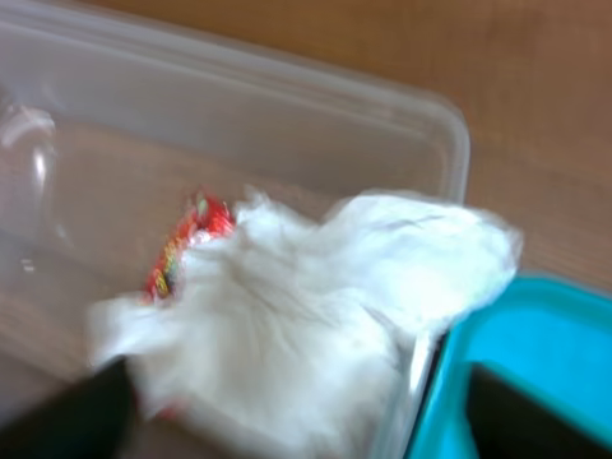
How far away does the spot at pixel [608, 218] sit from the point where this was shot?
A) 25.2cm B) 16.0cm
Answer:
A
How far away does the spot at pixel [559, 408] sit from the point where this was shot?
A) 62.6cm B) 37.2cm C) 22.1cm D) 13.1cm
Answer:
C
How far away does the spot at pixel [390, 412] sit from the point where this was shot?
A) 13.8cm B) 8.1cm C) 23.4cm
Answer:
A
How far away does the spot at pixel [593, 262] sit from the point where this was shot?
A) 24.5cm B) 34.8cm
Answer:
A
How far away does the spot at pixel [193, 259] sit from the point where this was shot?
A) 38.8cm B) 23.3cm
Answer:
B
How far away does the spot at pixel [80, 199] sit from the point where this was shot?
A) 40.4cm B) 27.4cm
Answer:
B
